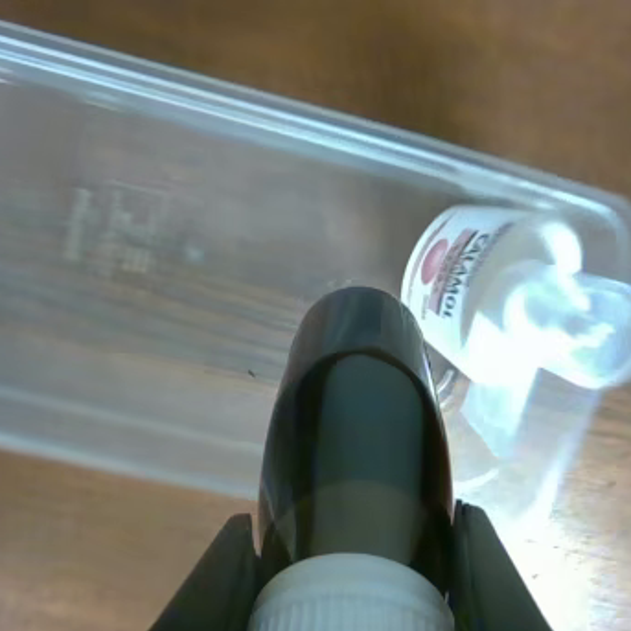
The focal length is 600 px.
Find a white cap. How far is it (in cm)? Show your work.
Location: (348, 608)
Endpoints: (254, 608), (447, 608)
Apparent span = 447 - 254 = 193 px
True span ~ 2.2 cm
Distance = focal length * true span / apparent span = 600 * 2.2 / 193 = 6.8 cm
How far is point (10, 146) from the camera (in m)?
0.275
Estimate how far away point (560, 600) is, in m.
0.350
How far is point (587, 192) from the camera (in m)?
0.293
